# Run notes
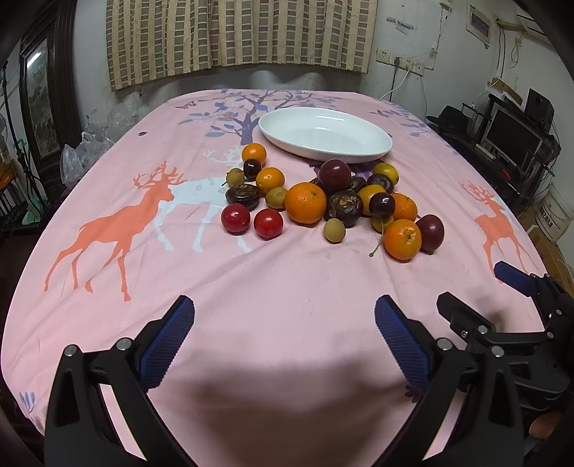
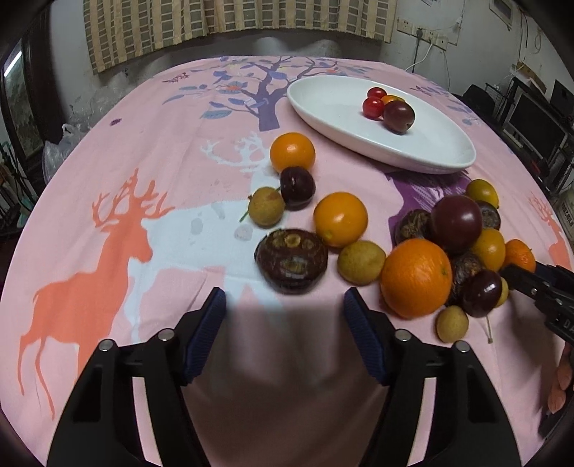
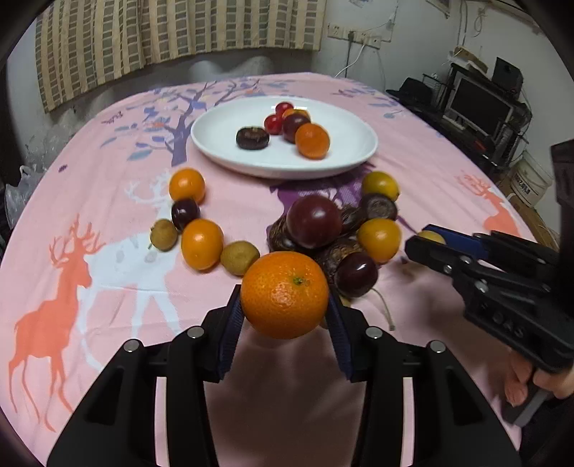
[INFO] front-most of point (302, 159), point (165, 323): point (165, 323)
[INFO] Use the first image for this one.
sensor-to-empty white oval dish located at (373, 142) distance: 39.6 cm
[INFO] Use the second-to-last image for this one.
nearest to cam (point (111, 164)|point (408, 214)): point (408, 214)
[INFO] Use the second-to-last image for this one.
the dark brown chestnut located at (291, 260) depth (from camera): 11.3 cm
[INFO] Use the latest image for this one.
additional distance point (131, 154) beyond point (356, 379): 20.5 cm
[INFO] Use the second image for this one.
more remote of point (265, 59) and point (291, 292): point (265, 59)
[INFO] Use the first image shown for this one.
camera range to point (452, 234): 24.2 cm
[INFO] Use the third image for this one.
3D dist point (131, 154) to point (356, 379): 37.7 cm
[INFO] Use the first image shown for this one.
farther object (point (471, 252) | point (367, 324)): point (471, 252)
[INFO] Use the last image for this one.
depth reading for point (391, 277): 17.0 cm
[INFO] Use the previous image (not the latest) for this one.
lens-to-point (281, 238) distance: 12.5 cm
